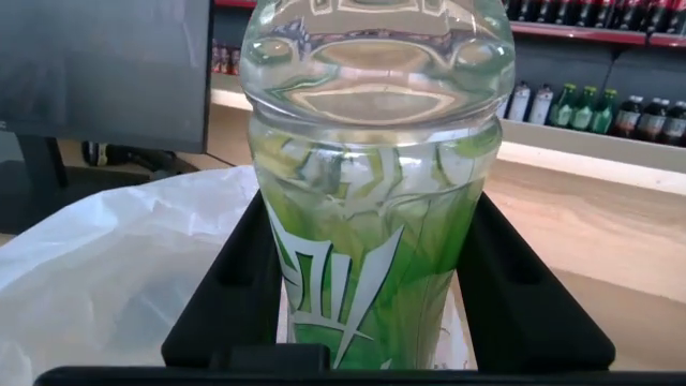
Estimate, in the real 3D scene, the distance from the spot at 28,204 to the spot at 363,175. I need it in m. About 0.573 m, straight-line.
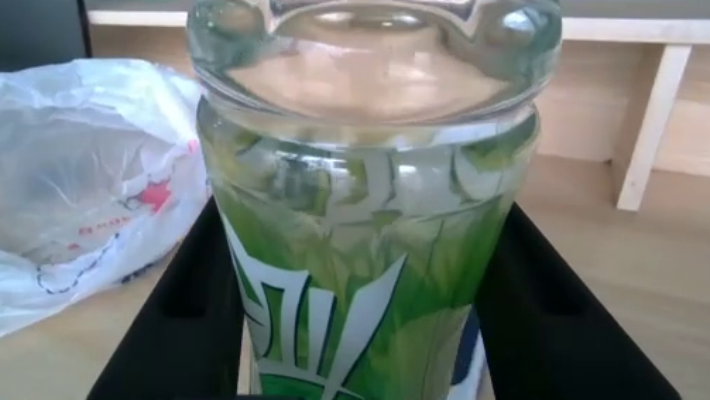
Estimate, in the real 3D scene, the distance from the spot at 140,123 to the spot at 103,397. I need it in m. About 0.502 m, straight-line.
